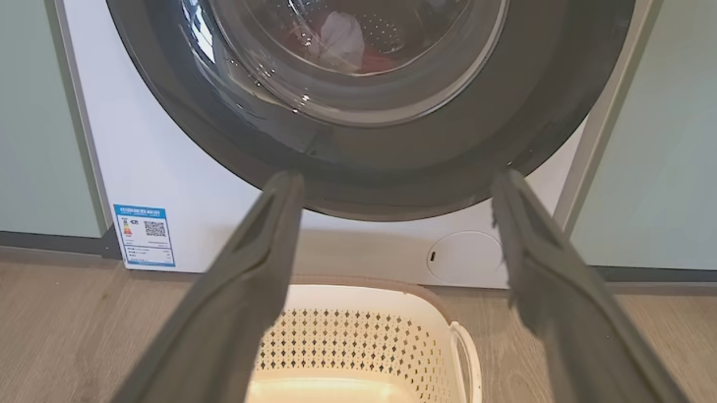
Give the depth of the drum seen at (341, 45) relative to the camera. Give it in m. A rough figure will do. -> 0.55
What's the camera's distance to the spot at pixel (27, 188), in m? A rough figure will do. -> 0.67
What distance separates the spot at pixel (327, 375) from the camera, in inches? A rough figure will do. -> 26
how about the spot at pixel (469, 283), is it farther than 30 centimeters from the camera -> yes
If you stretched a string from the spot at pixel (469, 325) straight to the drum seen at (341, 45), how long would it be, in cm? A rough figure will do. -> 46
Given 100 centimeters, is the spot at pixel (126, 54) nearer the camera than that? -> yes
